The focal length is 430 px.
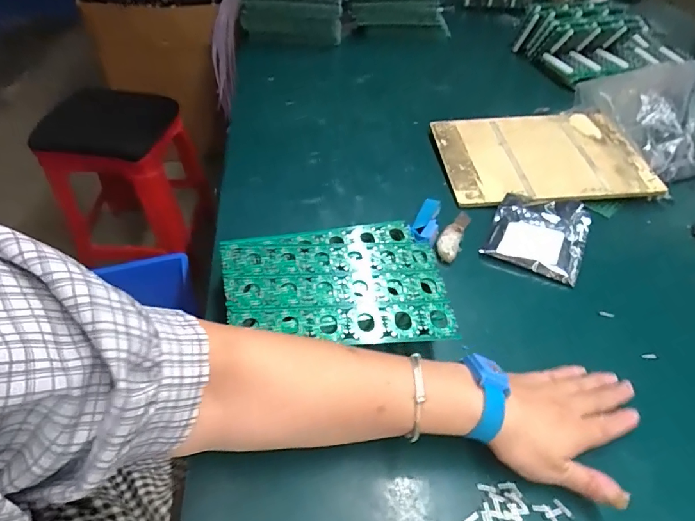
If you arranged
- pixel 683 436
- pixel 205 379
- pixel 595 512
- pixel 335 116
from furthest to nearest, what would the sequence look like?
pixel 335 116
pixel 683 436
pixel 595 512
pixel 205 379

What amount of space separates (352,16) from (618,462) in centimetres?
117.3

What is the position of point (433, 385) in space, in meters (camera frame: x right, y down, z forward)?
(0.066, 0.096, 0.327)

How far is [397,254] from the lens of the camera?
452mm

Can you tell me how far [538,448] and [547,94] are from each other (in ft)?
3.217

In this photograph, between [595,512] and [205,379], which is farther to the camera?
[595,512]

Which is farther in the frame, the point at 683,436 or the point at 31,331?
the point at 683,436

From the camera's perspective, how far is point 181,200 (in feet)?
5.444

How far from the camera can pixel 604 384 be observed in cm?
40.7

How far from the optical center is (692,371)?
43.8cm

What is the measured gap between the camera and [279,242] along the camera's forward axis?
1.466 ft

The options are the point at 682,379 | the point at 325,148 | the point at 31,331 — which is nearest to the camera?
the point at 31,331

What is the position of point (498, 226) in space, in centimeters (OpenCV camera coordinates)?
(19.9, -4.4, 56.0)

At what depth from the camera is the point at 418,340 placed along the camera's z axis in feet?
1.247

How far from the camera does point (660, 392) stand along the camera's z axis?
0.421m

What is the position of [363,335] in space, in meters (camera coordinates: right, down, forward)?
(0.014, 0.067, 0.379)

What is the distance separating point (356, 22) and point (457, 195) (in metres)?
0.803

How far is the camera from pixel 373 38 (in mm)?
1104

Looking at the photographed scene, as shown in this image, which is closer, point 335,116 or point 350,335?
point 350,335

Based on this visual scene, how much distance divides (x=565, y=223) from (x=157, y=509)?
1.832 feet

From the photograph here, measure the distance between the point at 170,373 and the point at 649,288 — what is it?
1.756 ft

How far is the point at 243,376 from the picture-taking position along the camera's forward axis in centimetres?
28.9

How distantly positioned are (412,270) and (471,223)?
189 mm
